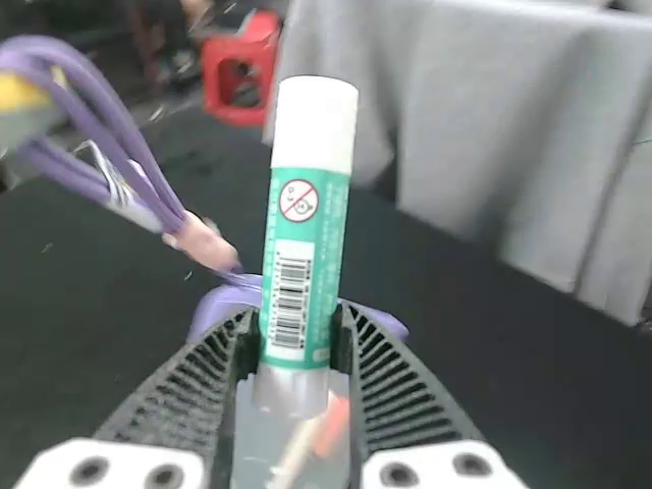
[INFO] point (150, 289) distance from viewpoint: 52.8 centimeters
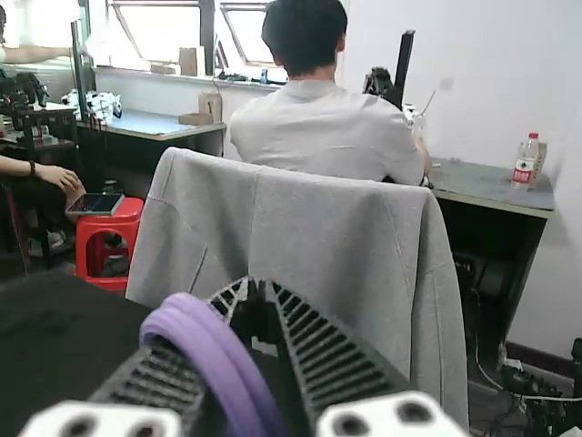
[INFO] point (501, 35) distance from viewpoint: 168.9 centimeters
